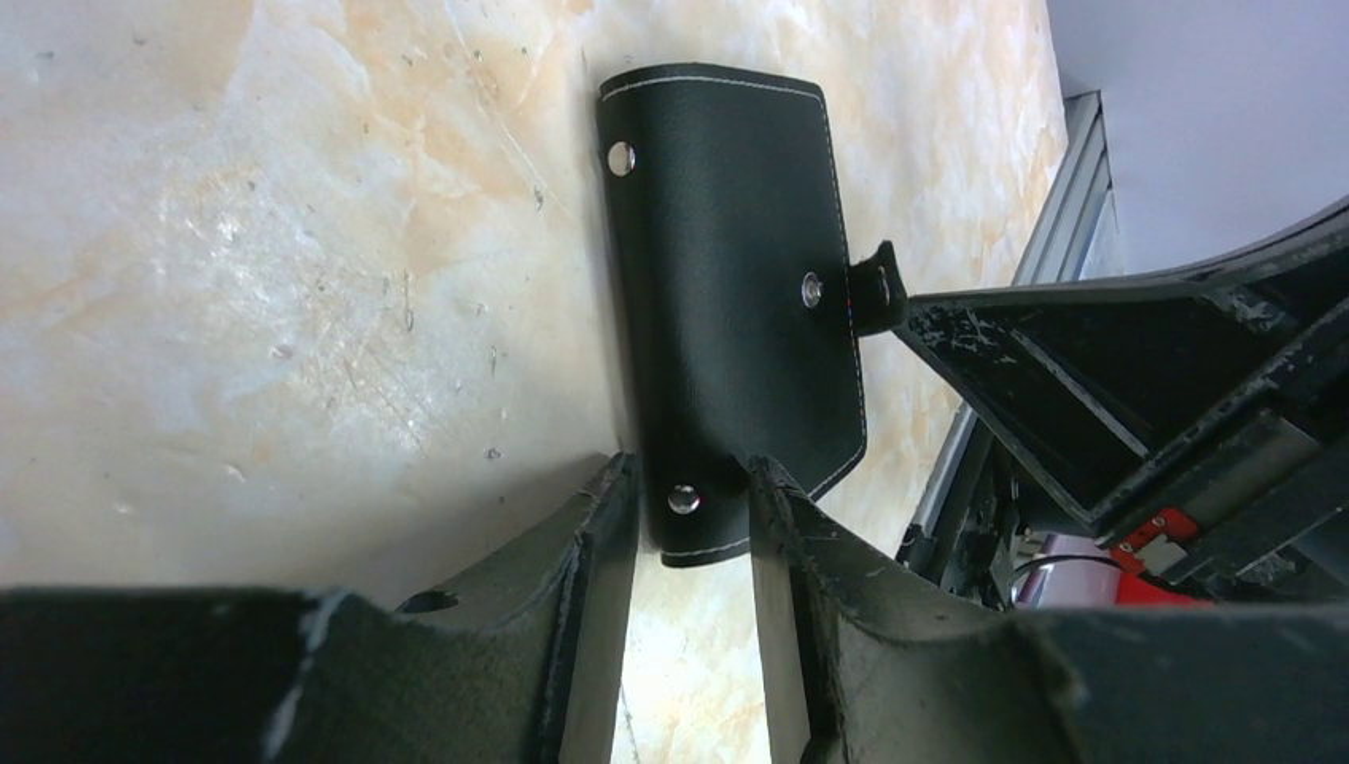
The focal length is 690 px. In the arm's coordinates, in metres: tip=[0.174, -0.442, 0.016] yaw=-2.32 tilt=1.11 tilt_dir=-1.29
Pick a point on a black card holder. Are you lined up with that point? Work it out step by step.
Black card holder: pixel (715, 131)
Where the gripper would land if lowered straight down: (682, 470)
Gap right in the image ~ 0.003 m
Gap up in the image ~ 0.073 m
Image right, in the arm's axes = (cos(yaw), sin(yaw)) = (cos(-2.32), sin(-2.32)) = (-0.681, -0.732)
Image up, in the arm's axes = (-sin(yaw), cos(yaw)) = (0.732, -0.681)
Move = gap right * image right + gap up * image up = 0.003 * (-0.681, -0.732) + 0.073 * (0.732, -0.681) = (0.051, -0.052) m
New position = tip + move = (0.174, -0.442) + (0.051, -0.052) = (0.225, -0.494) m
Distance to move = sqrt(0.051**2 + (-0.052)**2) = 0.073 m
Lined up (within 0.02 m)? 0.073 >= 0.02, so no
